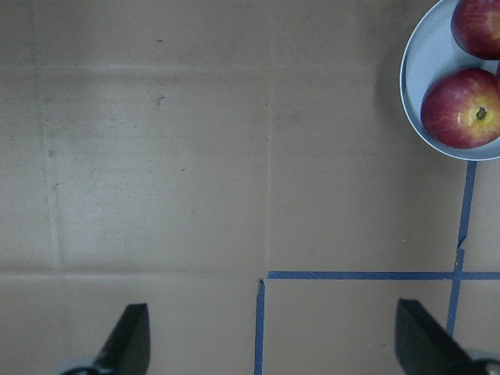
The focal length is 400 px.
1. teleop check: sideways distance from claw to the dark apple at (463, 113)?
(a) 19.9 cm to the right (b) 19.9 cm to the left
a
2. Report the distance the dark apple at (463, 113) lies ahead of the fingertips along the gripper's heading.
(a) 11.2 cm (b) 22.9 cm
b
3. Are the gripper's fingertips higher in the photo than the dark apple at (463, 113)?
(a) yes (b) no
b
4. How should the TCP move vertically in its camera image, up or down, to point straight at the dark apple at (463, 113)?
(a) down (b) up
b
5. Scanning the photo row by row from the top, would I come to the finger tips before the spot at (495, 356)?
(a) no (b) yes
b
